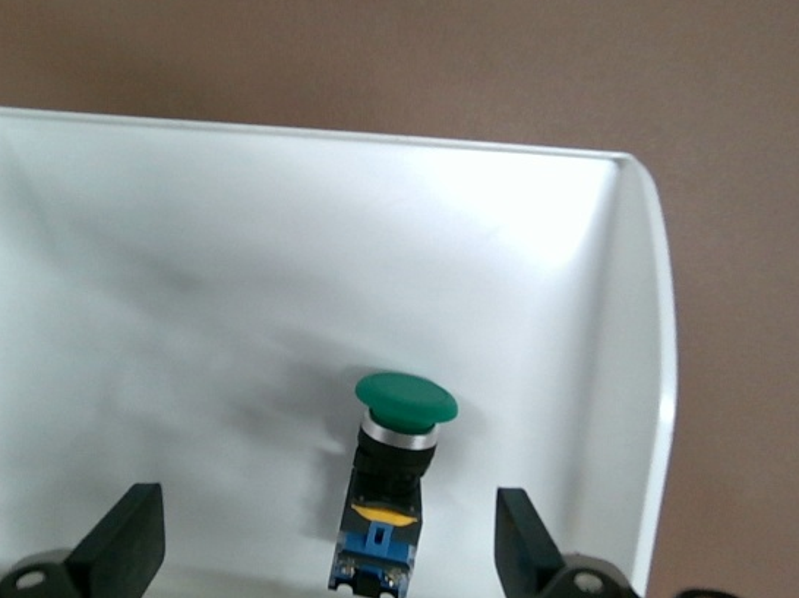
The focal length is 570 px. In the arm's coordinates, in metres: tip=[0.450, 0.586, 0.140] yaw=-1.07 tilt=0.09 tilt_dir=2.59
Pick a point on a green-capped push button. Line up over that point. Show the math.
Green-capped push button: pixel (409, 404)
Where the gripper would land: (358, 410)
Error right in the image ≈ 0.022 m
Error up in the image ≈ 0.012 m
Image right, in the arm's axes = (cos(yaw), sin(yaw)) = (cos(-1.07), sin(-1.07)) = (0.480, -0.877)
Image up, in the arm's axes = (-sin(yaw), cos(yaw)) = (0.877, 0.480)
Move = error right × image right + error up × image up = 0.022 × (0.480, -0.877) + 0.012 × (0.877, 0.480) = (0.021, -0.014) m
Goal = tip + move = (0.450, 0.586) + (0.021, -0.014) = (0.471, 0.572) m
Distance to move = √(0.021² + (-0.014)²) = 0.025 m
Lined up already (within 0.02 m)? 0.025 ≥ 0.02, so no
